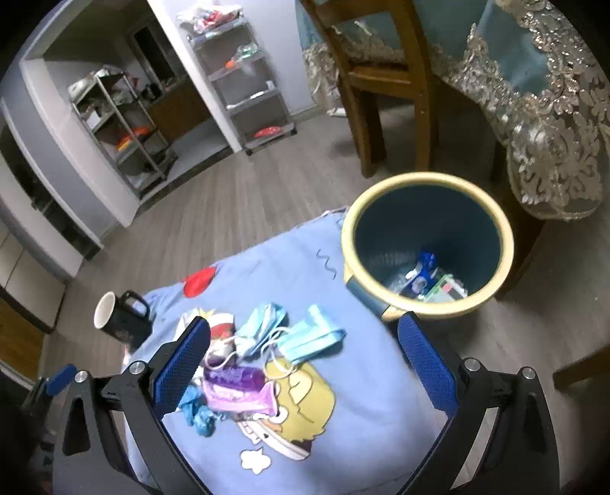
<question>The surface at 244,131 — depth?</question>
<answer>1.342m</answer>
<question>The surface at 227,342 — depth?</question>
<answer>0.294m</answer>
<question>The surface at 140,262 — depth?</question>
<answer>1.077m</answer>
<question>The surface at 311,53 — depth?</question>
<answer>0.571m</answer>
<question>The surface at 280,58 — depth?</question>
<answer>1.091m</answer>
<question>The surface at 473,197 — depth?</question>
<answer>0.306m</answer>
